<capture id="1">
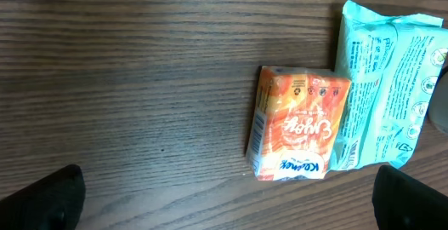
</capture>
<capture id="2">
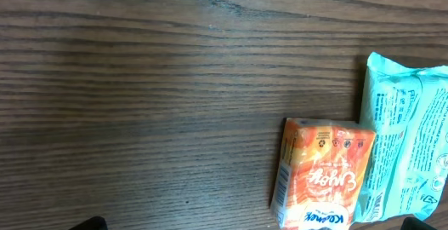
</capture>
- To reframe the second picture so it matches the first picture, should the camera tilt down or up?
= down
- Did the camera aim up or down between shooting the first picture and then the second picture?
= up
